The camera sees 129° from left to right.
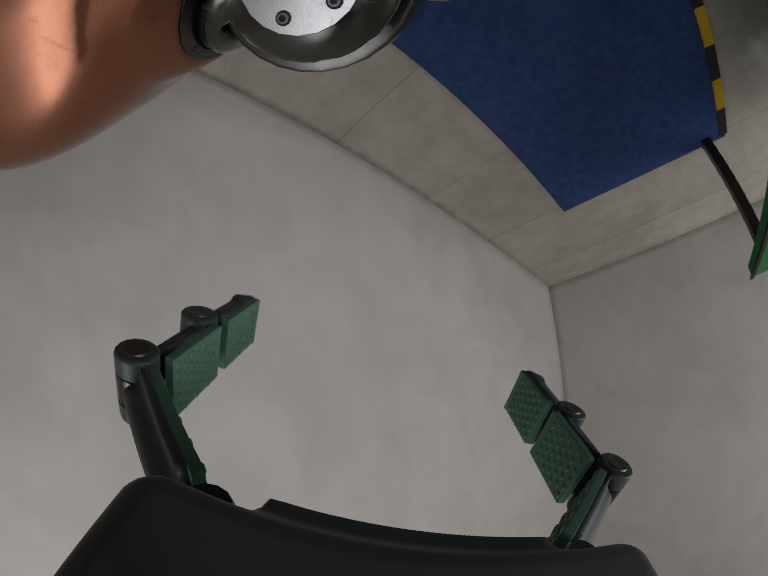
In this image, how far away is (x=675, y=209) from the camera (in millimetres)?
1650

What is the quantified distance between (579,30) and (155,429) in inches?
57.47

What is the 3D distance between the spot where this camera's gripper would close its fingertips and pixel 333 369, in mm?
973

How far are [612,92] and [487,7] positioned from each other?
66.5 centimetres

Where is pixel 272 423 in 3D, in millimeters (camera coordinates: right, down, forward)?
(-322, 391, 894)

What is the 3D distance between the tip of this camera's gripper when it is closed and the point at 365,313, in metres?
1.106

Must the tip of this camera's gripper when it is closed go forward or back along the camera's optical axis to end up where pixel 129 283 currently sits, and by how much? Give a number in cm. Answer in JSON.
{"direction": "forward", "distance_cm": 56.8}

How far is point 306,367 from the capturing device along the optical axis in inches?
40.64

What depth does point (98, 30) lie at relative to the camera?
8.0cm

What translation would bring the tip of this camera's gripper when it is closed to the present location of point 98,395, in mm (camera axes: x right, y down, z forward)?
(-699, 227, 429)

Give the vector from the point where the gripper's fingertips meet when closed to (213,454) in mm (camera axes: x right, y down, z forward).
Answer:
(-453, 405, 582)

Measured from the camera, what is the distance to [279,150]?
1.232 m

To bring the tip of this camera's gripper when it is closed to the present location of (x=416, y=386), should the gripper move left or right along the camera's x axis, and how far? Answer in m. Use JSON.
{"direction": "right", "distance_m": 0.128}

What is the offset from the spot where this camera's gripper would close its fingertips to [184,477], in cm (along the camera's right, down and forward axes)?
(-4.5, 0.5, -11.1)

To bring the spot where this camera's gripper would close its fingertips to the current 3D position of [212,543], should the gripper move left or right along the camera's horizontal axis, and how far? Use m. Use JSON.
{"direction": "left", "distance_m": 0.023}

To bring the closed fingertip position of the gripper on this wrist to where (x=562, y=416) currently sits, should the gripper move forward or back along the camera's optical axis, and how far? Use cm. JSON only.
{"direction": "back", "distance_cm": 4.3}

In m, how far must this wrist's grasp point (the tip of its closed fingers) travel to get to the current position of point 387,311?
1.184

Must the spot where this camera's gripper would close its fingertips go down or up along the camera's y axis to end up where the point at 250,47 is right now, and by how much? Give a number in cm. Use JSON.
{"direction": "up", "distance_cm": 16.2}

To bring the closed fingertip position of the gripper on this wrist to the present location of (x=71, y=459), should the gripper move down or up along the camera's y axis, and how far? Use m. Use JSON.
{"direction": "down", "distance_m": 0.371}

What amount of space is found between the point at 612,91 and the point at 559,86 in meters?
0.259
